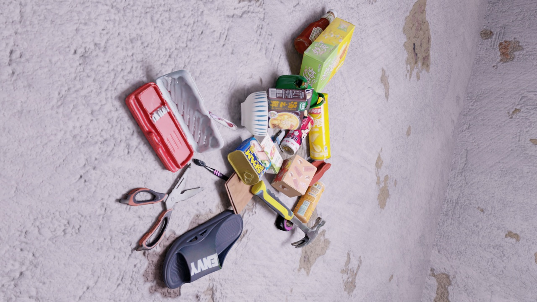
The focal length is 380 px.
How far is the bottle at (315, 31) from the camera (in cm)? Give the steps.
Opposite edges: (332, 9), (296, 50)
True size ≈ 16.8 cm
Size in the image = sqrt((332 - 296)^2 + (50 - 9)^2) = 55 px
Distance = focal length * true size / size in the image = 380 * 16.8 / 55 = 116.1 cm
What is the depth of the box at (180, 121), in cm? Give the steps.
Opposite edges: (145, 83), (186, 164)
True size ≈ 19.4 cm
Size in the image = sqrt((186 - 145)^2 + (164 - 83)^2) = 91 px
Distance = focal length * true size / size in the image = 380 * 19.4 / 91 = 81.0 cm
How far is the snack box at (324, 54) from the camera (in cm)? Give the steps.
Opposite edges: (354, 25), (308, 84)
True size ≈ 22.8 cm
Size in the image = sqrt((354 - 308)^2 + (84 - 25)^2) = 75 px
Distance = focal length * true size / size in the image = 380 * 22.8 / 75 = 115.5 cm
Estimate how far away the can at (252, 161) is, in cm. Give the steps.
Opposite edges: (237, 147), (260, 180)
True size ≈ 10.5 cm
Size in the image = sqrt((260 - 237)^2 + (180 - 147)^2) = 40 px
Distance = focal length * true size / size in the image = 380 * 10.5 / 40 = 99.8 cm
